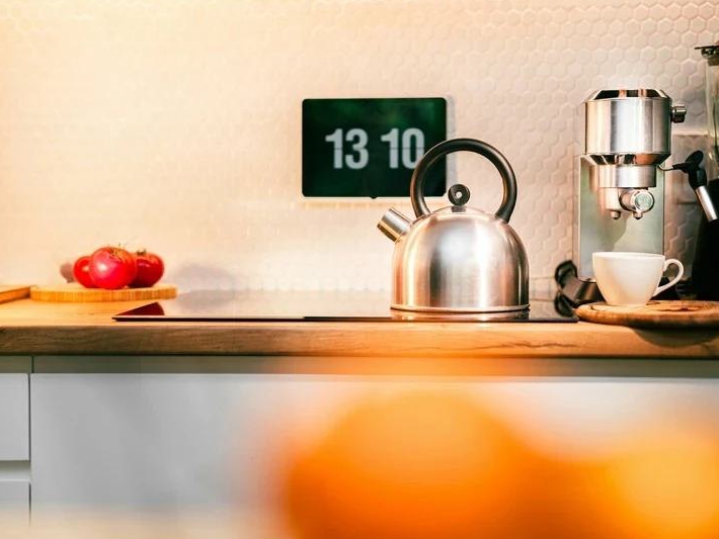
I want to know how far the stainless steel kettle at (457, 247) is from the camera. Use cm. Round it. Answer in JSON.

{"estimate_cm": 166}

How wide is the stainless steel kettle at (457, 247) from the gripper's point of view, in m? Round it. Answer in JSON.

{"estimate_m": 0.23}

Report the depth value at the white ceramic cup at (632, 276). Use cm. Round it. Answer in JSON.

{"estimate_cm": 165}

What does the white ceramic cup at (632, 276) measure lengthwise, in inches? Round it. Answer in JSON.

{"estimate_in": 4}

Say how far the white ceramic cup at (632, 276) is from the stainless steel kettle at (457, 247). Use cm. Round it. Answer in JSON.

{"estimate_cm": 23}

